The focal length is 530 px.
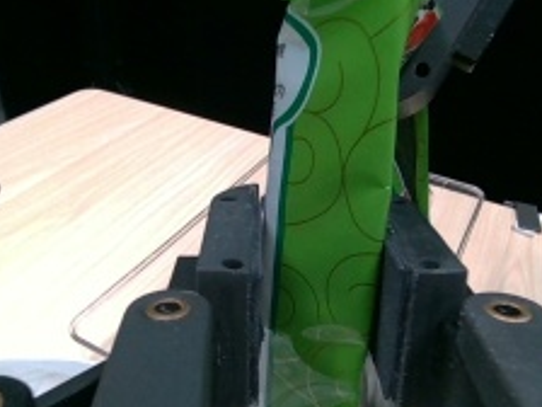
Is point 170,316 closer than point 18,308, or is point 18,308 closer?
point 170,316

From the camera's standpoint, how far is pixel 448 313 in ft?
0.261

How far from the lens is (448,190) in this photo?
1.714ft

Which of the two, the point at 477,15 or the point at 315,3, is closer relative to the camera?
the point at 315,3

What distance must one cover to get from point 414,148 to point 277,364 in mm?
84

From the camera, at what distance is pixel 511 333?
2.72 inches

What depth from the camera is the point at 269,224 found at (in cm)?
8.9

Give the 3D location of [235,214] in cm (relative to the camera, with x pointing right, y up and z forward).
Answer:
(-0.7, -0.2, 10.0)

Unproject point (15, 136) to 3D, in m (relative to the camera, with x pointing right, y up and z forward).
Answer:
(-0.271, 0.070, 0.561)

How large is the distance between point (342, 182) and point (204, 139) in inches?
20.17

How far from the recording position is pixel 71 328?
347 mm

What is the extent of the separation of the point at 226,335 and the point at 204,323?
1.2cm

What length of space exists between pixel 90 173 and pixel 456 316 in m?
0.479

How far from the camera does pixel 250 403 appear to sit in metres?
0.085

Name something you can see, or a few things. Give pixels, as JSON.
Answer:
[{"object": "green film", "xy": [330, 185]}]

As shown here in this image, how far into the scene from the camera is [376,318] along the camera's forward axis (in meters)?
0.090

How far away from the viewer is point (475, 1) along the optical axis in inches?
4.30

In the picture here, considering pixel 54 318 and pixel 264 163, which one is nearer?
pixel 54 318
